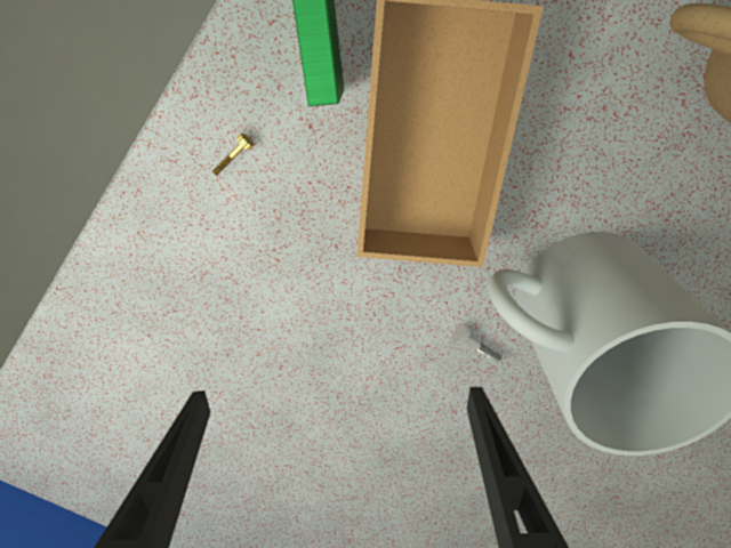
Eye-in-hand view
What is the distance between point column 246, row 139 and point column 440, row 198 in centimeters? 11.2cm
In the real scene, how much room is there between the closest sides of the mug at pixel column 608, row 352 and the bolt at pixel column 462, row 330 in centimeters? 2.5cm
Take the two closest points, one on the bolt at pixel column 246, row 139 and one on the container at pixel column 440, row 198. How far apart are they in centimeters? 6.0cm
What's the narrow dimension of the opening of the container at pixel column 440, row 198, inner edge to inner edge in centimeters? 6.3cm
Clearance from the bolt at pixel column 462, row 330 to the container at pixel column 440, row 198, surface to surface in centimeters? 5.9cm
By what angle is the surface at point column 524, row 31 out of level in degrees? 89°
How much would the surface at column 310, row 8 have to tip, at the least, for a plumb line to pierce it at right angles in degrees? 0°
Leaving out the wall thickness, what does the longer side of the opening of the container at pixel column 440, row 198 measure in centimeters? 11.8cm
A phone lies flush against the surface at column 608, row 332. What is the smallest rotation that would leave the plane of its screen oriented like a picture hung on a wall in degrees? 0°
